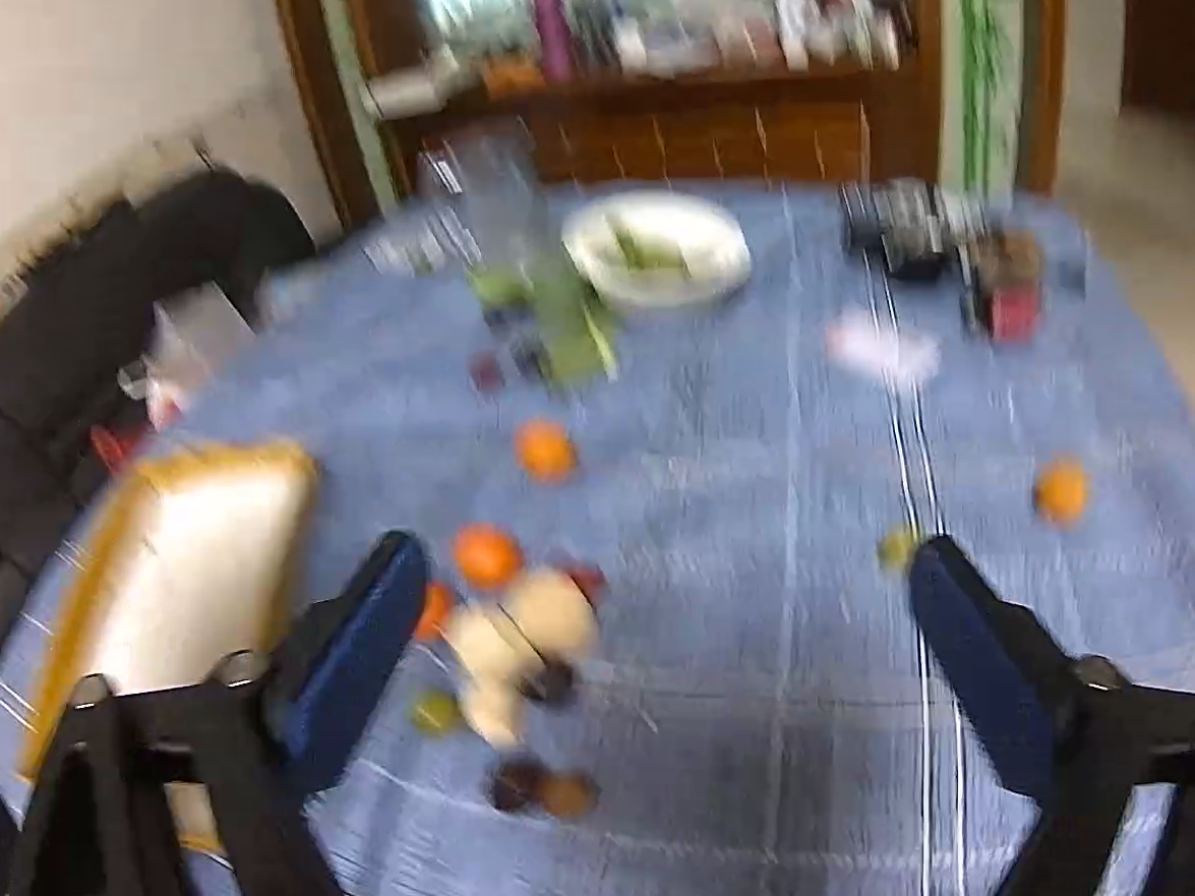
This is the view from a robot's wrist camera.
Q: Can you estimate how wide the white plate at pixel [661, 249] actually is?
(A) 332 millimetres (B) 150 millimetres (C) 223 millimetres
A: B
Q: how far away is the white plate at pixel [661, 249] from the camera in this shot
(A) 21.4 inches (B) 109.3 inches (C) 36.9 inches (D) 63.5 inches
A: A
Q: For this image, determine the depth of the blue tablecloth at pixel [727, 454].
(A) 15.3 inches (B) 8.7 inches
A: A
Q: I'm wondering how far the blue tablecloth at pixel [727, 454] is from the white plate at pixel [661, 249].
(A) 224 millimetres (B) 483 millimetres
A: A
